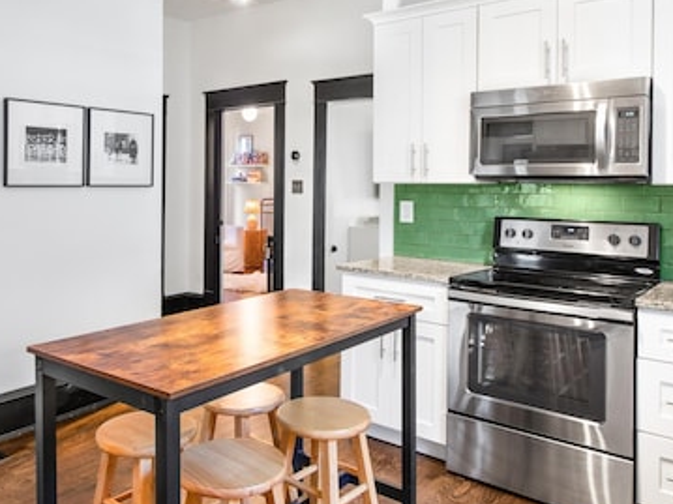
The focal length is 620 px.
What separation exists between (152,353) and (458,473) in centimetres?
191

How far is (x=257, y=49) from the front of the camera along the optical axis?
5450 mm

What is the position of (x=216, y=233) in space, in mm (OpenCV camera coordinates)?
(-1193, -189, 5968)

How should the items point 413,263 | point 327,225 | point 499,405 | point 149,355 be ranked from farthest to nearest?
point 327,225, point 413,263, point 499,405, point 149,355

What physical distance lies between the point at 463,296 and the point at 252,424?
4.68 ft

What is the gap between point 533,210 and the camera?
3408mm

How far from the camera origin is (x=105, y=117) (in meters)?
3.63

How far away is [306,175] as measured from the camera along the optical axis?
5193 mm

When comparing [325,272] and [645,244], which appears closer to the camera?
[645,244]

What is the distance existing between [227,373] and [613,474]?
187 cm

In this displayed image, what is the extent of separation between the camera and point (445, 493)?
9.60ft

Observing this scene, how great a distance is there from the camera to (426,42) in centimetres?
339

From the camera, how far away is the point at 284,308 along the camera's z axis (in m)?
2.34

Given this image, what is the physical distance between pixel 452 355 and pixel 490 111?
4.01ft

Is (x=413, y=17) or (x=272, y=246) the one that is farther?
(x=272, y=246)

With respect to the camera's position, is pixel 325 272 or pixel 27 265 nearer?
pixel 27 265

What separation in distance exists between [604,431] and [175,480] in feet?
6.35

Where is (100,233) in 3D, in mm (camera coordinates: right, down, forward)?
(-1469, -116, 3688)

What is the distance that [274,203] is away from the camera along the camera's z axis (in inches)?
214

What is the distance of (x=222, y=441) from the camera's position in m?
1.90

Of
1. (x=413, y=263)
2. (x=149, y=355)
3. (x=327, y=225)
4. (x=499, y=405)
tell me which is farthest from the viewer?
(x=327, y=225)

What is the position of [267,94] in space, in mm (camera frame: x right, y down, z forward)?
(-633, -1418, 5412)

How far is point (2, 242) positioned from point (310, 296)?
70.9 inches
